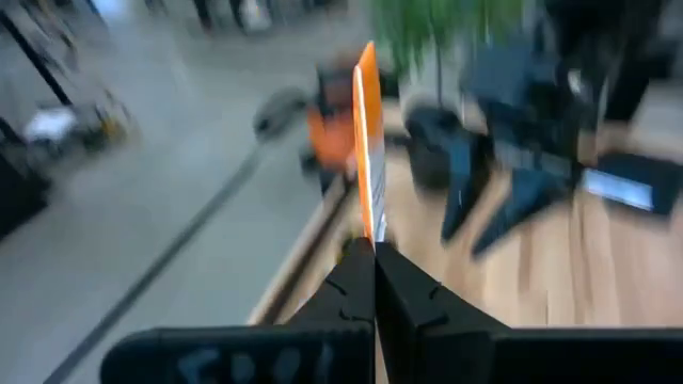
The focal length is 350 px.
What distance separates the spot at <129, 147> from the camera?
253.0 cm
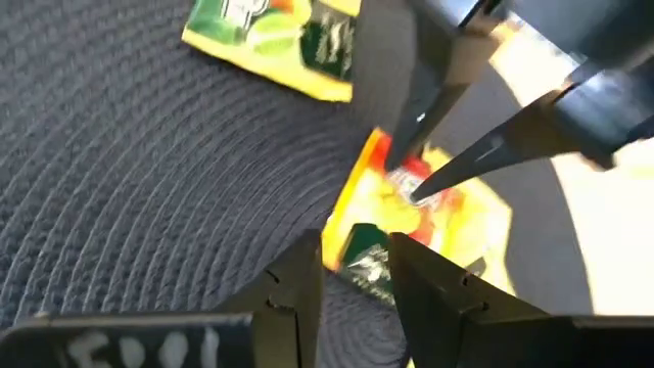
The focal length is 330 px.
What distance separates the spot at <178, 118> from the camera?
12.4 cm
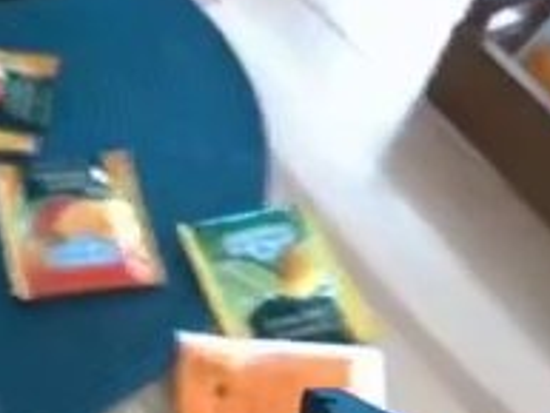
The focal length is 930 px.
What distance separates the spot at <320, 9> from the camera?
56.2 cm
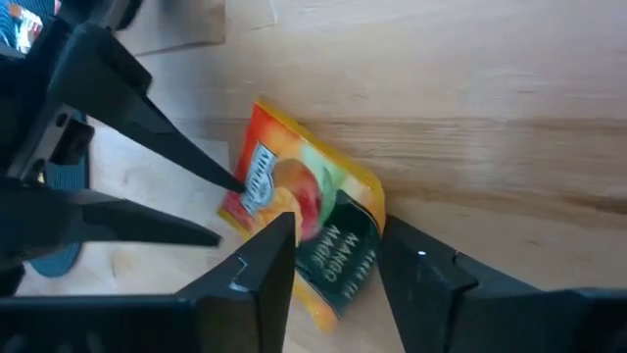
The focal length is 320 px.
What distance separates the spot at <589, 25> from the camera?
6.8 cm
